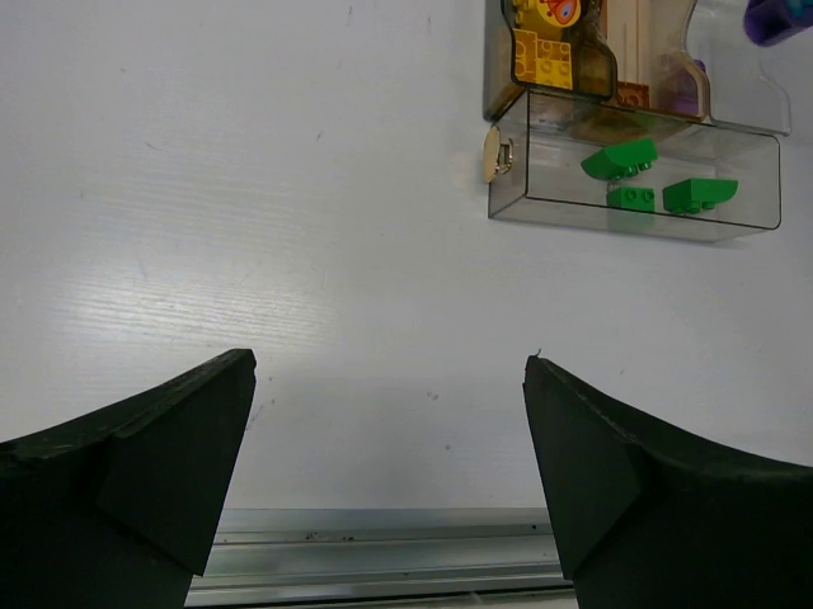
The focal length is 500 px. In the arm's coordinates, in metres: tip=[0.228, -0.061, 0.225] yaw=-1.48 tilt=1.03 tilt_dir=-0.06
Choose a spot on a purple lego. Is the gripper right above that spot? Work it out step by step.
Purple lego: at (780, 22)
Going straight down, the gripper lands at: (324, 370)
Error right in the image ≈ 0.308 m
Error up in the image ≈ 0.252 m
Image right, in the arm's axes = (cos(yaw), sin(yaw)) = (cos(-1.48), sin(-1.48)) = (0.091, -0.996)
Image up, in the arm's axes = (-sin(yaw), cos(yaw)) = (0.996, 0.091)
Move = error right * image right + error up * image up = 0.308 * (0.091, -0.996) + 0.252 * (0.996, 0.091) = (0.279, -0.284) m
Target = tip + move = (0.228, -0.061) + (0.279, -0.284) = (0.507, -0.345) m
Distance to move = sqrt(0.279^2 + (-0.284)^2) = 0.398 m
Lined up (within 0.02 m)? 0.398 >= 0.02, so no
